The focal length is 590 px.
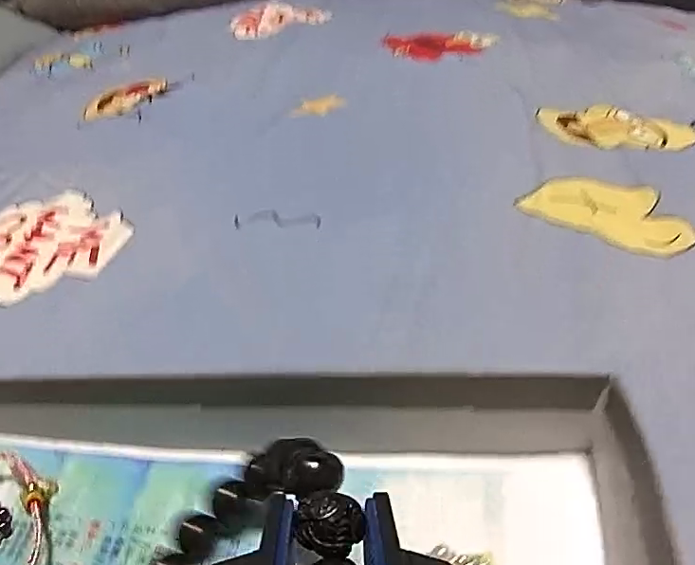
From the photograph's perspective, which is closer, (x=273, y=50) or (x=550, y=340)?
(x=550, y=340)

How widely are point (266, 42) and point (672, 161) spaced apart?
0.52m

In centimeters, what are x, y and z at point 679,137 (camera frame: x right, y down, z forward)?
(24.6, -11.7, 37.8)

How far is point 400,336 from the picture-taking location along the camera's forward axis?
0.780 ft

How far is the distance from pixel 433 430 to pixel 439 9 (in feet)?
2.43

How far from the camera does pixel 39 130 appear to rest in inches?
22.14

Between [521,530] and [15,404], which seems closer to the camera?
[521,530]

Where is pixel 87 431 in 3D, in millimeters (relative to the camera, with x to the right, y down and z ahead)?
(-99, 54, 200)

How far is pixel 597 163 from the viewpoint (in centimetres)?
34.8

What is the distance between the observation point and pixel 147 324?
270 millimetres

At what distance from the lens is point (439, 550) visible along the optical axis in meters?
0.15

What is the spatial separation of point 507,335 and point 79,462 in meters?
0.18

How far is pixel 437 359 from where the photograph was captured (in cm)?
22.4

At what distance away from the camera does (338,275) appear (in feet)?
0.91

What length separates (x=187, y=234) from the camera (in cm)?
33.5

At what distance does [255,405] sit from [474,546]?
0.268ft

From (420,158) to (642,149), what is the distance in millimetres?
158

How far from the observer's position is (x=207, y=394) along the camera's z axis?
0.18m

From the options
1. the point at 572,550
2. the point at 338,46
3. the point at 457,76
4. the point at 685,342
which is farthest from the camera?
the point at 338,46

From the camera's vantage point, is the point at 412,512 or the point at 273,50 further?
the point at 273,50

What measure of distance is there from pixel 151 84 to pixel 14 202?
0.26 m

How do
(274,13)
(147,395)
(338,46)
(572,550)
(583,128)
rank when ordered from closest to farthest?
(572,550) → (147,395) → (583,128) → (338,46) → (274,13)

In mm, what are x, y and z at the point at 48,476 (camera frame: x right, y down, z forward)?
(-116, 72, 195)
